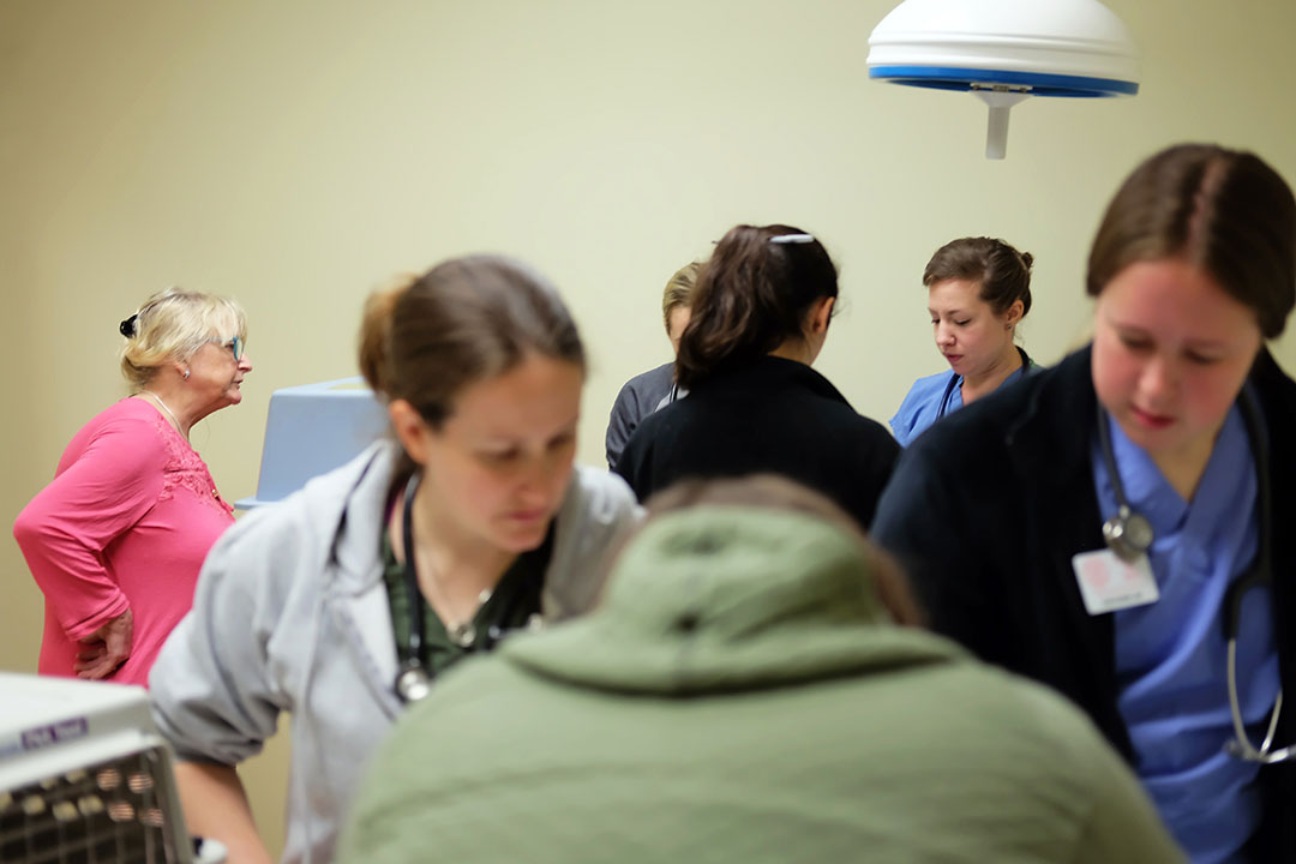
Prompt: the blonde woman in pink top at (138, 493), width
Response: Just about 38 centimetres.

Prompt: How broad is the stethoscope at (1257, 574)?
Response: 19 centimetres, roughly.

Prompt: Looking at this picture, how long is the green hood?
Response: Best guess, 36 centimetres.

